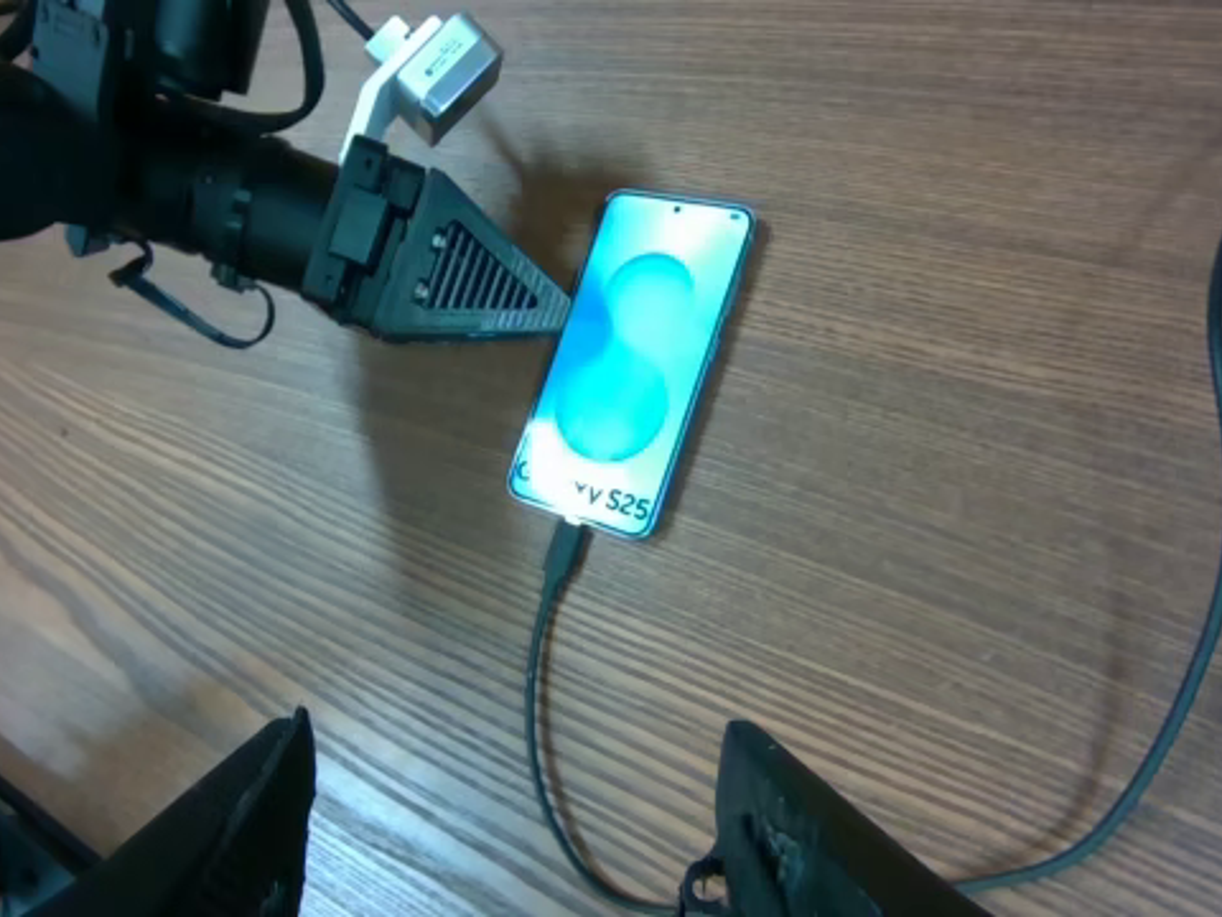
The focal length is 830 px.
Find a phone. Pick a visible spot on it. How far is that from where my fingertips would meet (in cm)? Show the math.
Where the fingertips would meet: at (512, 760), depth ≈ 9.5 cm
Phone: at (591, 469), depth ≈ 35.1 cm
Ahead = object depth - fingertip depth = 35.1 - 9.5 = 25.6 cm
Right of the fingertips ≈ 3.3 cm
Down from the fingertips ≈ -2.9 cm
Straight-line distance = √(ahead² + right² + down²) = √(25.6² + 3.3² + (-2.9)²) = 26.0 cm
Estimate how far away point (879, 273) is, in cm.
32.4
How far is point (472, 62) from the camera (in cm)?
33.2
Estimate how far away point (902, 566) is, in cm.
30.1
